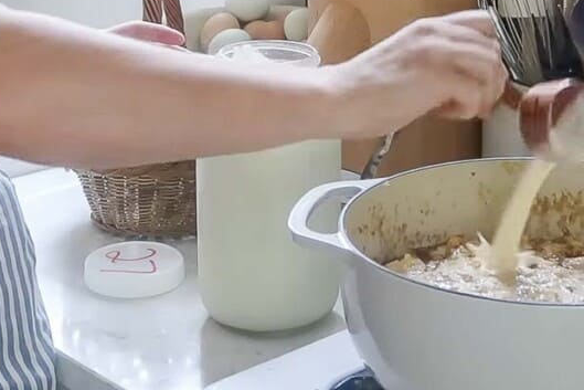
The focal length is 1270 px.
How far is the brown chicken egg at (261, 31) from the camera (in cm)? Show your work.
Endpoints: (243, 29), (283, 29)
Physical size ≈ 4.4 cm
Size in the image = 283 - 243 = 40 px
Distance from the camera = focal length · physical size / size in the image = 1270 · 4.4 / 40 = 139.7 cm
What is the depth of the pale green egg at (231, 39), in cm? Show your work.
Endpoints: (206, 51), (249, 34)
Physical size ≈ 4.8 cm
Size in the image = √((249 - 206)² + (51 - 34)²) = 46 px
Distance from the camera = focal length · physical size / size in the image = 1270 · 4.8 / 46 = 132.5 cm
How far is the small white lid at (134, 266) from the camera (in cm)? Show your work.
Endpoints: (83, 270), (185, 270)
Physical size ≈ 8.6 cm
Size in the image = 185 - 83 = 102 px
Distance from the camera = focal length · physical size / size in the image = 1270 · 8.6 / 102 = 107.1 cm
